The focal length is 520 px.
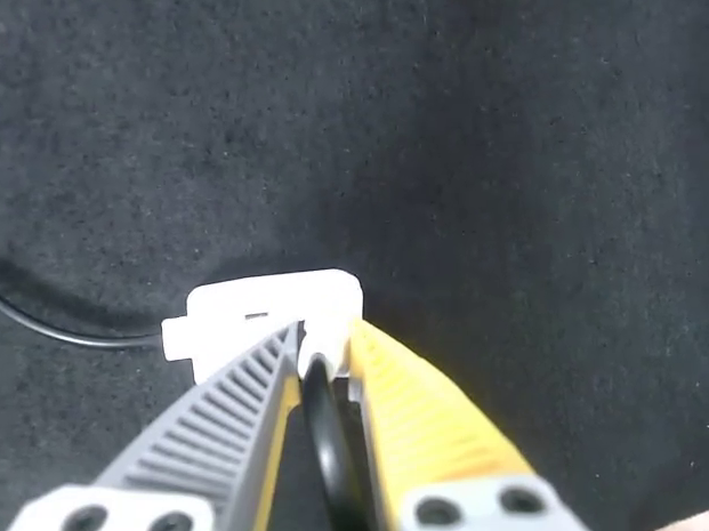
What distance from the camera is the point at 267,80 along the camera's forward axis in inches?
6.32

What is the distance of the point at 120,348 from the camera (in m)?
0.16

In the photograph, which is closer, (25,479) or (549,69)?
(25,479)

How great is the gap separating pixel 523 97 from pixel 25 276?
169 millimetres

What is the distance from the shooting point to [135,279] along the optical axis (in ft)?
0.51

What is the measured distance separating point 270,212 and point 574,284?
4.43 inches

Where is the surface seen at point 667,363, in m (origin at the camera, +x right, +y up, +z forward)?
(0.119, -0.037, 0.202)

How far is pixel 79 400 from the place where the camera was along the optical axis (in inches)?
6.11

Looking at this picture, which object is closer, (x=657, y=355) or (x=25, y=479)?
(x=25, y=479)

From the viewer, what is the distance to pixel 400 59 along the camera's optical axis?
16.9 centimetres

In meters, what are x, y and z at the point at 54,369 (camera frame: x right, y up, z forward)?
(-0.089, -0.031, 0.153)

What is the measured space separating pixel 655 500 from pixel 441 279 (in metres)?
0.12

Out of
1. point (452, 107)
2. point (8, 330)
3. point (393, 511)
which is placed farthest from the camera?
point (452, 107)

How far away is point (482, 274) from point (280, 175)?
78mm

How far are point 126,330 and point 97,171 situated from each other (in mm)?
48

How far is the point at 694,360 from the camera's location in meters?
0.20

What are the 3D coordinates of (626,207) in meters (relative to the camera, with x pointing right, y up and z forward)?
(0.099, 0.021, 0.193)

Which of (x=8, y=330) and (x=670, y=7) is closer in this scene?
(x=8, y=330)

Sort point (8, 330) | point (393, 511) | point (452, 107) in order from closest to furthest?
point (393, 511) → point (8, 330) → point (452, 107)

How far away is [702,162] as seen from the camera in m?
0.20

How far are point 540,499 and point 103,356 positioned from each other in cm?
13.0

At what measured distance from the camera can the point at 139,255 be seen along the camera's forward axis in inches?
6.14

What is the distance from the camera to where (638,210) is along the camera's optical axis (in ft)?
0.64
